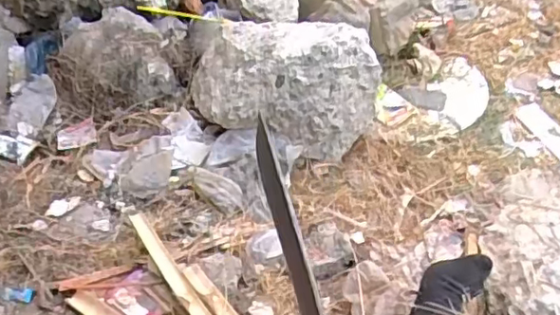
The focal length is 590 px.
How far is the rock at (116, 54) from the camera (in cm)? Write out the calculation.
Edge pixels: (52, 72), (163, 40)
True size ~ 23.7 cm
Size in pixels = sqrt((163 - 52)**2 + (72 - 40)**2) = 116 px
Depth = focal length * true size / size in pixels = 590 * 23.7 / 116 = 120.5 cm
